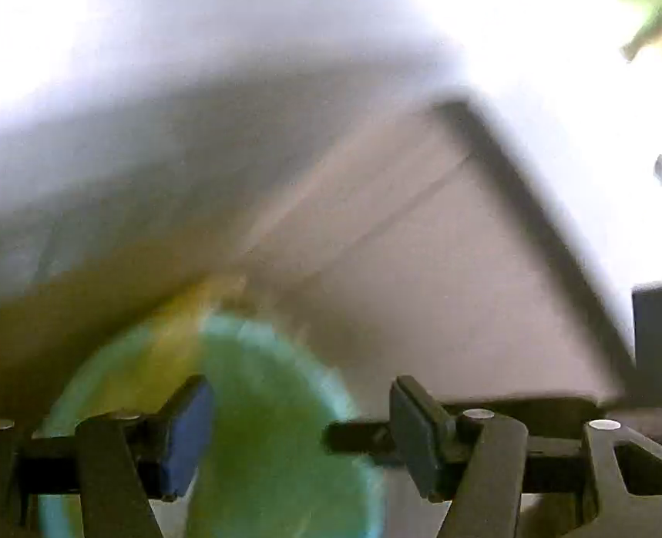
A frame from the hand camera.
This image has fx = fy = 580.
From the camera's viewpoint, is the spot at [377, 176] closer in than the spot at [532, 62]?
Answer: No
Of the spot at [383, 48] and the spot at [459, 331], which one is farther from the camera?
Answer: The spot at [459, 331]
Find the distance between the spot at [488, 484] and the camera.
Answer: Approximately 7.9 cm
